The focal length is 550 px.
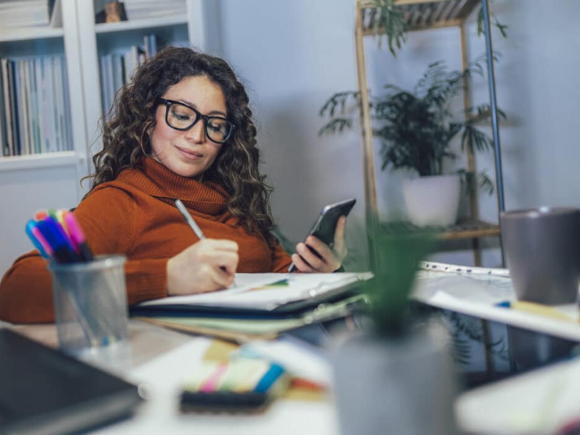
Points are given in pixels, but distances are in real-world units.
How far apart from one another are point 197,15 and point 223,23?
1.21 ft

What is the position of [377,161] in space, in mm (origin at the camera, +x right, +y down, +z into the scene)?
(338, -216, 2131)

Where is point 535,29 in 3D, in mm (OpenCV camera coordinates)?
(942, -722, 2107)

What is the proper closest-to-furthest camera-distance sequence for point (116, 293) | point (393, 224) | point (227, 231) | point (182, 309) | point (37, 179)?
point (393, 224) < point (116, 293) < point (182, 309) < point (227, 231) < point (37, 179)

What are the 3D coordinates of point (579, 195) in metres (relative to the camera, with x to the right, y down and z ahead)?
(1.13, -0.08, 2.15)

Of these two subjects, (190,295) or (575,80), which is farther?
(575,80)

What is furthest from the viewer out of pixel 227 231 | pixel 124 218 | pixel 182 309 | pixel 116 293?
pixel 227 231

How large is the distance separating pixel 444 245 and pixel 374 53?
2.62ft

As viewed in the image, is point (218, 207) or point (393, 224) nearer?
point (393, 224)

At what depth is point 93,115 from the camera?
1847mm

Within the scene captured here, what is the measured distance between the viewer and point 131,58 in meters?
1.87

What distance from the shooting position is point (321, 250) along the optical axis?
105cm

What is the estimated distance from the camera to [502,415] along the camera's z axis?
1.06ft

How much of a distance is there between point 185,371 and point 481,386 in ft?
0.78

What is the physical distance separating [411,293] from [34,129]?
1891 millimetres

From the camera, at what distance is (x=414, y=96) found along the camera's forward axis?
196 cm

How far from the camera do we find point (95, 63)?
184 cm

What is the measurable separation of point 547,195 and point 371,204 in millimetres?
754

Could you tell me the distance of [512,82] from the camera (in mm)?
2116

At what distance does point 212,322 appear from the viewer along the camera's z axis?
0.62m

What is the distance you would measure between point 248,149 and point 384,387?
1.26 meters

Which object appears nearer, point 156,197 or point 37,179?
point 156,197

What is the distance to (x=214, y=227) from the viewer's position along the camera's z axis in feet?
4.34
